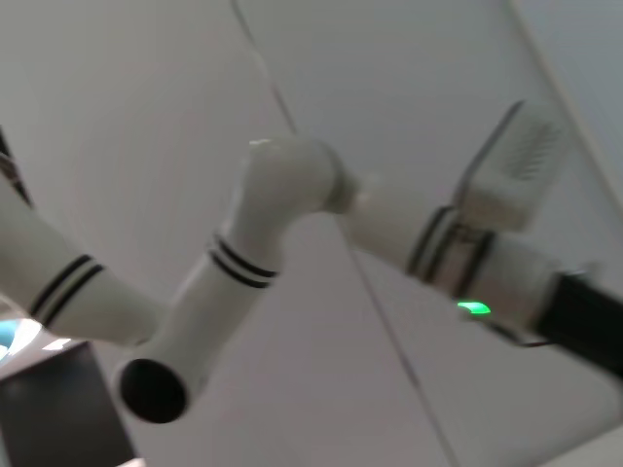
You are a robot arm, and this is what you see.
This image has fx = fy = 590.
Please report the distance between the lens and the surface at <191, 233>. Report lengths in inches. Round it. 35 inches.
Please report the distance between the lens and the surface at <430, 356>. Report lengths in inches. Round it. 34 inches.
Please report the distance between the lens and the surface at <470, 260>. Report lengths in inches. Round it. 19 inches.
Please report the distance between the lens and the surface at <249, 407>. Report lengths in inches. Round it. 34 inches.
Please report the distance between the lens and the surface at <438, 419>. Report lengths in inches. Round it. 34 inches.
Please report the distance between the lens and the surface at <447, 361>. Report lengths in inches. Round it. 34 inches.
